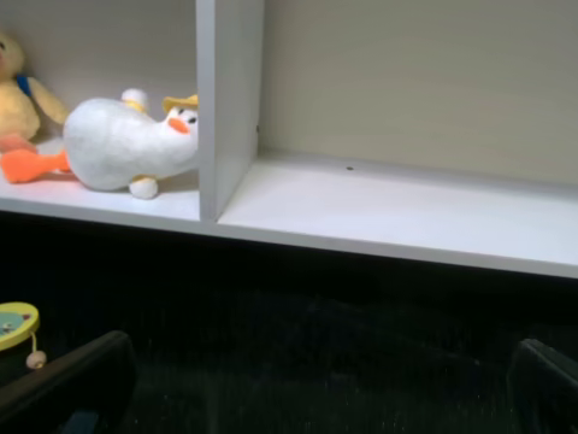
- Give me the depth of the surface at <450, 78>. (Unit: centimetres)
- about 43.5cm
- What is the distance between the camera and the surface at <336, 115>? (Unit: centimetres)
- about 46.4cm
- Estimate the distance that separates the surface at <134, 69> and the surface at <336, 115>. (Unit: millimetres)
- about 228mm
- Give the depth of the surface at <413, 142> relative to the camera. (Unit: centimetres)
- about 47.0cm
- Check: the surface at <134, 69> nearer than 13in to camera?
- nope
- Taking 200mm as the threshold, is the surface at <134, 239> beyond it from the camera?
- yep
